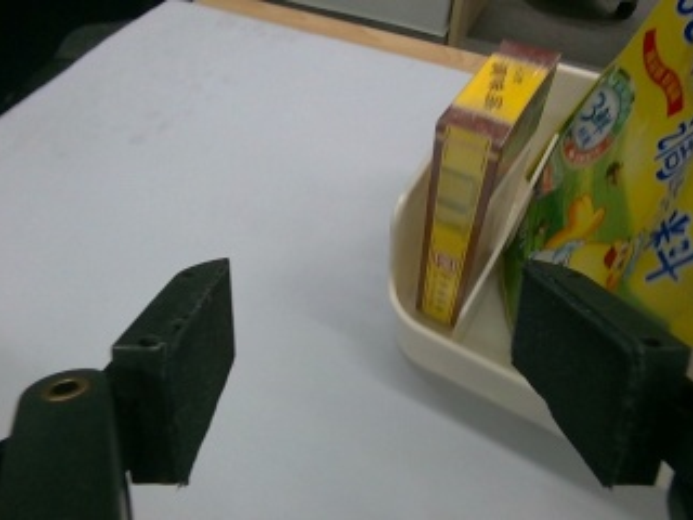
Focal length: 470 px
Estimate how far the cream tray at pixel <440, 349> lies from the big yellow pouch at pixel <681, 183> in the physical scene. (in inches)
4.0 in
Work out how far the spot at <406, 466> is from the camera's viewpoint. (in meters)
It's roughly 0.211 m from the lens.
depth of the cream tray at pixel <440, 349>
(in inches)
It's about 7.7 in away.
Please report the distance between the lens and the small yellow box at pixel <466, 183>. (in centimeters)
About 16.8 cm.
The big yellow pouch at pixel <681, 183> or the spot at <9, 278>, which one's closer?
It's the big yellow pouch at pixel <681, 183>.
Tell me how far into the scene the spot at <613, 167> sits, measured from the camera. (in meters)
I'd say 0.177 m.
